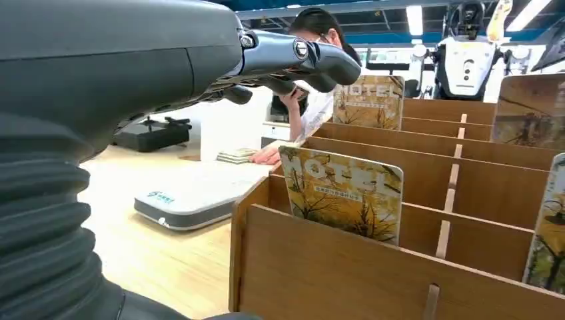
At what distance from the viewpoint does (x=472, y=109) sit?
203mm

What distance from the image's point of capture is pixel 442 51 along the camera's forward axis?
1.43m

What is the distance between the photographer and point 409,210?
131 millimetres

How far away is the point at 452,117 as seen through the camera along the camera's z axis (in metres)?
0.21

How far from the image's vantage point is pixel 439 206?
160 millimetres
